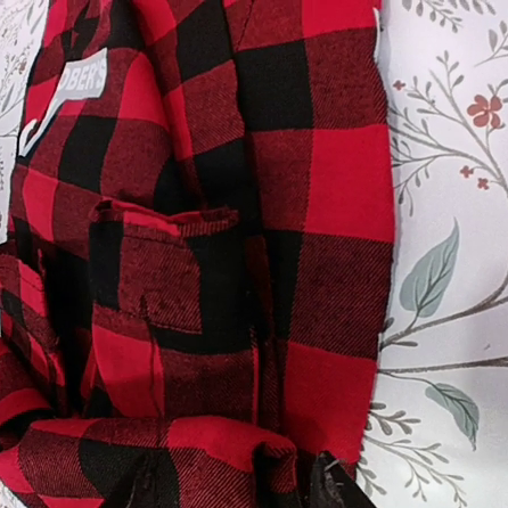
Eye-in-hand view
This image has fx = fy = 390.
- How should I move — left/right, up/down — so the gripper aims at the cloth seen at (189, 276) in mm?
- 14 millimeters to the left / 33 millimeters up
- Guess how far the cloth seen at (189, 276) is from the lens. Report lengths in mm.
- 125 millimeters
